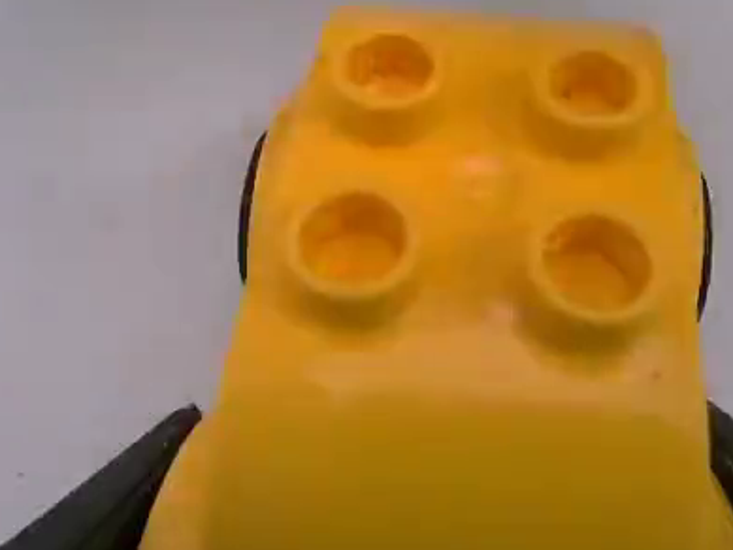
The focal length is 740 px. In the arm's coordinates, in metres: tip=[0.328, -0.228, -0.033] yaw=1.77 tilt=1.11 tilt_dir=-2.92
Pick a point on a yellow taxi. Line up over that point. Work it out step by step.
Yellow taxi: at (477, 360)
Where the gripper would land: (440, 445)
Gap right in the picture ≈ 0.006 m
Gap up in the picture ≈ -0.007 m (measured in the arm's xy plane; from this camera angle, the point appears above the landing spot)
Picture right, in the arm's axes = (cos(yaw), sin(yaw)) = (cos(1.77), sin(1.77)) = (-0.198, 0.980)
Picture up, in the arm's axes = (-sin(yaw), cos(yaw)) = (-0.980, -0.198)
Move = gap right × picture right + gap up × picture up = 0.006 × (-0.198, 0.980) + (-0.007) × (-0.980, -0.198) = (0.006, 0.007) m
Target = tip + move = (0.328, -0.228) + (0.006, 0.007) = (0.334, -0.221) m
Distance to move = √(0.006² + 0.007²) = 0.009 m
Lined up before moving (within 0.02 m)? 0.009 < 0.02, so yes
